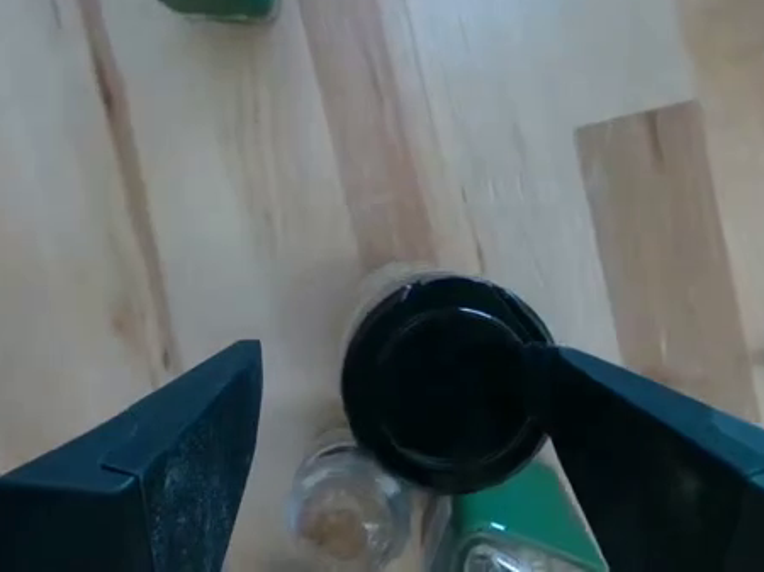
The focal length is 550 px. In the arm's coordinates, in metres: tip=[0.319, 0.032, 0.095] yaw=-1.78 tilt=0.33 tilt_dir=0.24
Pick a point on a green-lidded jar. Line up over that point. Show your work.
Green-lidded jar: pixel (511, 530)
Going straight down, the gripper lands at: (405, 358)
Offset right in the image ≈ 0.027 m
Offset up in the image ≈ -0.054 m
Image right, in the arm's axes = (cos(yaw), sin(yaw)) = (cos(-1.78), sin(-1.78)) = (-0.208, -0.978)
Image up, in the arm's axes = (-sin(yaw), cos(yaw)) = (0.978, -0.208)
Move = offset right × image right + offset up × image up = 0.027 × (-0.208, -0.978) + (-0.054) × (0.978, -0.208) = (-0.058, -0.015) m
New position = tip + move = (0.319, 0.032) + (-0.058, -0.015) = (0.261, 0.017) m
Distance to move = √((-0.058)² + (-0.015)²) = 0.060 m
Lined up before moving (within 0.02 m)? 0.060 ≥ 0.02, so no
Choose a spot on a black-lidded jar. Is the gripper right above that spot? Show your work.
Black-lidded jar: pixel (449, 398)
Going straight down, the gripper lands at: (405, 358)
Offset right in the image ≈ 0.009 m
Offset up in the image ≈ -0.008 m
Image right, in the arm's axes = (cos(yaw), sin(yaw)) = (cos(-1.78), sin(-1.78)) = (-0.208, -0.978)
Image up, in the arm's axes = (-sin(yaw), cos(yaw)) = (0.978, -0.208)
Move = offset right × image right + offset up × image up = 0.009 × (-0.208, -0.978) + (-0.008) × (0.978, -0.208) = (-0.010, -0.007) m
New position = tip + move = (0.319, 0.032) + (-0.010, -0.007) = (0.309, 0.025) m
Distance to move = √((-0.010)² + (-0.007)²) = 0.012 m
Lined up (within 0.02 m)? 0.012 < 0.02, so yes
